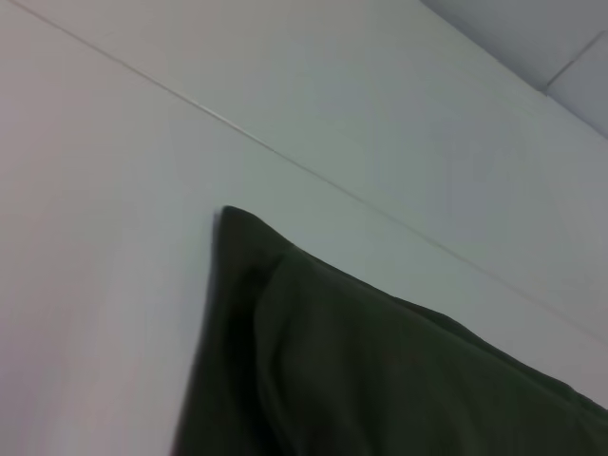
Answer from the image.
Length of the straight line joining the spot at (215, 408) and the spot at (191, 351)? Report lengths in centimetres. 2.3
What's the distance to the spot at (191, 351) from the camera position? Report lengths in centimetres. 21.6
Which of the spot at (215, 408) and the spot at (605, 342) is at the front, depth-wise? spot at (215, 408)
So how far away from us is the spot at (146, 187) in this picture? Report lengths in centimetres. 25.9
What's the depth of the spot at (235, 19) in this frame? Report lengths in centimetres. 43.5
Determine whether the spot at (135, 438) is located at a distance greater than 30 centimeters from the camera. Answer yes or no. no
